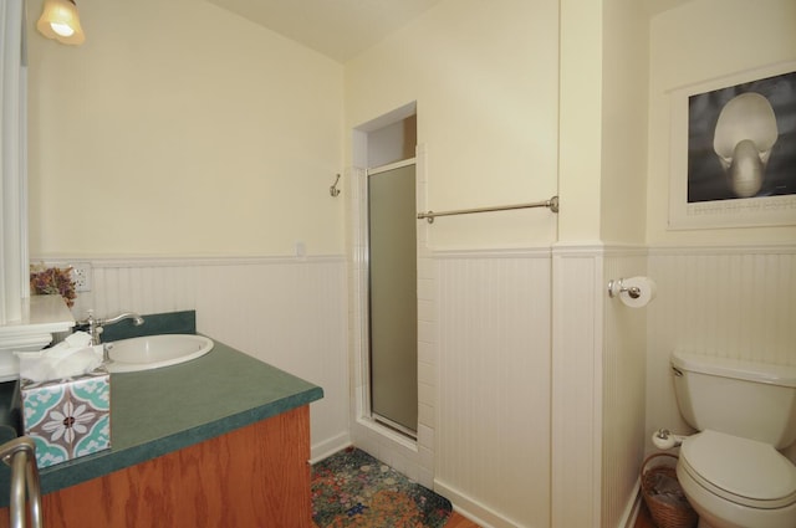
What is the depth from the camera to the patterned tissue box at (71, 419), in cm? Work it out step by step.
Edges: (109, 374), (39, 468)
True size across the line of sight ≈ 21.6 cm
Size in pixels = √((109 − 39)² + (468 − 374)²) = 117 px
Focal length ≈ 360 px
Distance from the camera = focal length × true size / size in pixels = 360 × 21.6 / 117 = 66.5 cm
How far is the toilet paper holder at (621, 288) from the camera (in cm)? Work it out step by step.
Edges: (607, 287), (640, 289)
True size across the line of sight ≈ 12.8 cm
Size in pixels = √((640 − 607)² + (289 − 287)²) = 33 px
Distance from the camera = focal length × true size / size in pixels = 360 × 12.8 / 33 = 139.6 cm
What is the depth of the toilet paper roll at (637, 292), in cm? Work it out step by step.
Edges: (619, 293), (655, 293)
True size across the line of sight ≈ 13.5 cm
Size in pixels = 655 − 619 = 36 px
Distance from the camera = focal length × true size / size in pixels = 360 × 13.5 / 36 = 135.0 cm
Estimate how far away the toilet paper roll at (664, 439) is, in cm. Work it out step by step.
Edges: (651, 440), (680, 440)
True size across the line of sight ≈ 13.1 cm
Size in pixels = 680 − 651 = 29 px
Distance from the camera = focal length × true size / size in pixels = 360 × 13.1 / 29 = 162.6 cm
